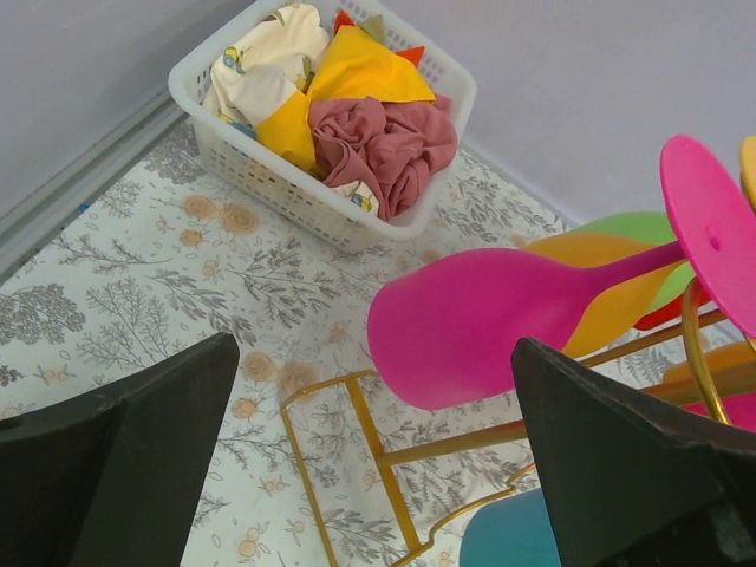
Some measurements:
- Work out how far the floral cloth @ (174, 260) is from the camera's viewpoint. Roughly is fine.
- 0.43m, roughly.
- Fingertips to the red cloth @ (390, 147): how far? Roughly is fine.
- Around 0.36m to the red cloth @ (390, 147).
